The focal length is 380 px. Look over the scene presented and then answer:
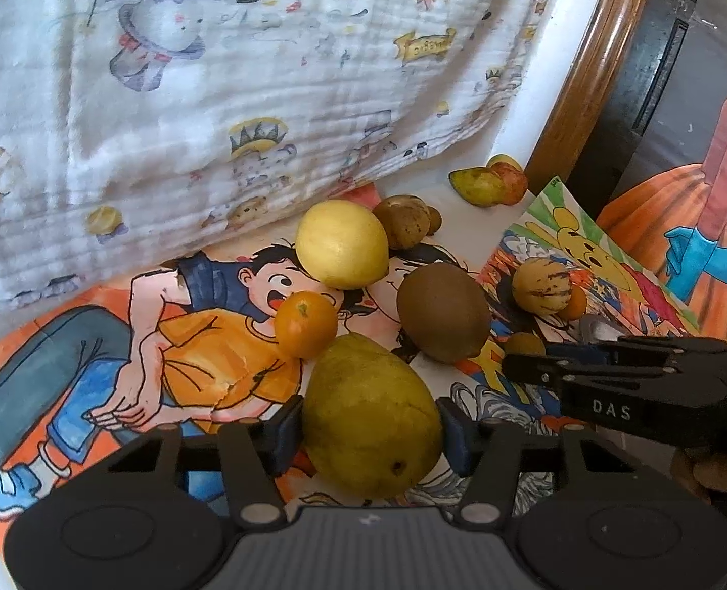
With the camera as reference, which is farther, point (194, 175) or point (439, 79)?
point (439, 79)

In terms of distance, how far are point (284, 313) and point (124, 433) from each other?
0.093 m

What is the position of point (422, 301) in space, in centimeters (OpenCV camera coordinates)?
(3.2, 0.4, 20.3)

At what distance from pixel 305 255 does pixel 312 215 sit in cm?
2.4

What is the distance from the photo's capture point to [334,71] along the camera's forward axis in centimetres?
16.9

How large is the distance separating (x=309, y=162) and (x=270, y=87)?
6.2 centimetres

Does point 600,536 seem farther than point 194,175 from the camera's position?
No

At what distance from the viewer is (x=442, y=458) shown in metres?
0.160

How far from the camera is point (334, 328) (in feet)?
0.593

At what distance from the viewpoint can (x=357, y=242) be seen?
0.712 feet

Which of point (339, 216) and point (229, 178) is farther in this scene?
point (339, 216)

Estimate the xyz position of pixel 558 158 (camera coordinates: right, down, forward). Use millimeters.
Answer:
(323, -231, 536)

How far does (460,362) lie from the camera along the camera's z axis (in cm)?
21.8

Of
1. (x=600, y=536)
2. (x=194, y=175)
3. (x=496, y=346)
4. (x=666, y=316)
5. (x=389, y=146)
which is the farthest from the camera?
(x=666, y=316)

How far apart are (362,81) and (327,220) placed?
0.085 m

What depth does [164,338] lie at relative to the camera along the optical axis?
0.165m

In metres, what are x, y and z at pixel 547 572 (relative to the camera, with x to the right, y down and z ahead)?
(0.027, 0.041, 0.039)

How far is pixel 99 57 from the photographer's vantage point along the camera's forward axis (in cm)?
8.0

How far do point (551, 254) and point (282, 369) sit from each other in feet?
1.113

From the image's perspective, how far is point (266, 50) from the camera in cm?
13.0

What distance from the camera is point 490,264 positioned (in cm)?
33.6

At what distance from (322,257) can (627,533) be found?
19.8 cm

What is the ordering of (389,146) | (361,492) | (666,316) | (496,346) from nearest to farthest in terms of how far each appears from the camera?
1. (361,492)
2. (496,346)
3. (389,146)
4. (666,316)
